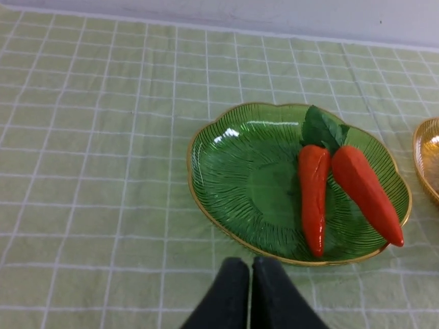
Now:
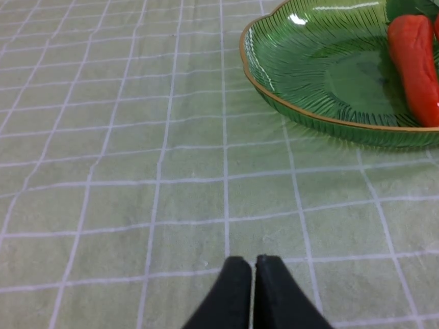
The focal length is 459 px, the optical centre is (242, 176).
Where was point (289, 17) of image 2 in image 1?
[229, 125]
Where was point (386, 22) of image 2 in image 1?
[301, 139]
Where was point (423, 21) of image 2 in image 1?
[324, 155]
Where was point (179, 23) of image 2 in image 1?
[137, 97]
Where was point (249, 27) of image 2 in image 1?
[197, 132]
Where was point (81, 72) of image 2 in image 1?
[48, 139]
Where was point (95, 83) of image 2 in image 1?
[60, 155]
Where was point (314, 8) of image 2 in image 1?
[250, 121]
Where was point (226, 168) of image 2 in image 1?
[164, 261]
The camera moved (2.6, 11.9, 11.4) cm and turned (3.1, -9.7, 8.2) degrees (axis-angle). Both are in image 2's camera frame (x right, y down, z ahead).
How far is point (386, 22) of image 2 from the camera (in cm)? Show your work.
In image 1: (301, 139)
Lens distortion: small
With the camera's turn undone = (301, 139) rotated by (-3.1, 9.7, -8.2) degrees = (378, 149)
Disparity in y = 149 - 22 = 127 px
Pixels from centre = 149 - 176 = -27 px
Depth = (focal length · move down - pixels from centre · move ahead) / disparity = (459 · 11.9 - (-27) · 11.4) / 127 = (5462.1 - (-307.8)) / 127 = 5769.9 / 127 = 45.4 cm
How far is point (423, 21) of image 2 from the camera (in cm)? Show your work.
In image 1: (324, 155)
Lens distortion: small
With the camera's turn undone = (324, 155) rotated by (-3.1, 9.7, -8.2) degrees = (405, 162)
Disparity in y = 162 - 21 = 141 px
Pixels from centre = 162 - 176 = -14 px
Depth = (focal length · move down - pixels from centre · move ahead) / disparity = (459 · 11.9 - (-14) · 11.4) / 141 = (5462.1 - (-159.6)) / 141 = 5621.7 / 141 = 39.9 cm
